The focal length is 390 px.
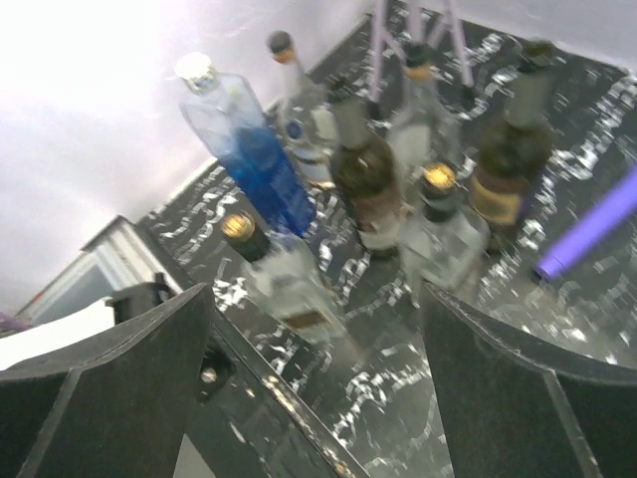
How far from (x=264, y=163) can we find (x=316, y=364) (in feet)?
0.903

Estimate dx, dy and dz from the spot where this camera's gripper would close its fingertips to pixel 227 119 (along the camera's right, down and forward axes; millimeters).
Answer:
(-96, -151, 263)

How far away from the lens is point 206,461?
513 mm

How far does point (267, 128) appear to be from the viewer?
47.0 cm

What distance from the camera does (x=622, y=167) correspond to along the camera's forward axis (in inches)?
21.10

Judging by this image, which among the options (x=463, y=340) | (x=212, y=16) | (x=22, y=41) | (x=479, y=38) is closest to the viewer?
(x=463, y=340)

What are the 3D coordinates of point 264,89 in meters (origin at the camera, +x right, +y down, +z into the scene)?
(-0.114, -0.319, 0.807)

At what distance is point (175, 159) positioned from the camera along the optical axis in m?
0.757

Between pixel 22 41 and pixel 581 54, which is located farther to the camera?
pixel 581 54

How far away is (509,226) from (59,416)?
0.488 m

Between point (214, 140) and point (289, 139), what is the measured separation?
0.482 feet

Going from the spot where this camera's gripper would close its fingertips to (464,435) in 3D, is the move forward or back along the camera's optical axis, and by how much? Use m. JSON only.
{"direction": "back", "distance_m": 0.044}

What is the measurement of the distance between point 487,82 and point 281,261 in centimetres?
53.2

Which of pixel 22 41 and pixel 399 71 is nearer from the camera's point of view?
pixel 22 41

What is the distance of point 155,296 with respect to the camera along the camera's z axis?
0.497m

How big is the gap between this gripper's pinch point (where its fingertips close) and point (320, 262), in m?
0.450

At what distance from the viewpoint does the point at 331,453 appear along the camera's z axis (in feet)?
1.570

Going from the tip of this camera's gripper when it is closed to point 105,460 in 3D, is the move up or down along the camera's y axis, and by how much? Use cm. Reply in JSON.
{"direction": "down", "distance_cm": 2.3}

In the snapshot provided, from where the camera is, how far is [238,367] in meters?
0.561

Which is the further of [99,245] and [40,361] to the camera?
[99,245]

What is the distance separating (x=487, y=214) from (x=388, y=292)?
0.170 m

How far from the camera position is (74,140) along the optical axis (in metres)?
0.615

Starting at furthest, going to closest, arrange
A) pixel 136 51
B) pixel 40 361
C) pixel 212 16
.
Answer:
pixel 212 16 → pixel 136 51 → pixel 40 361

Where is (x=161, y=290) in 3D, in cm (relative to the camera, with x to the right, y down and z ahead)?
(-20.6, 6.2, 51.0)

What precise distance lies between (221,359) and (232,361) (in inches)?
0.63

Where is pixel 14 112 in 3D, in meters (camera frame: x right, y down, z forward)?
(-0.428, -0.184, 0.542)

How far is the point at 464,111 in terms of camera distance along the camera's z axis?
654mm
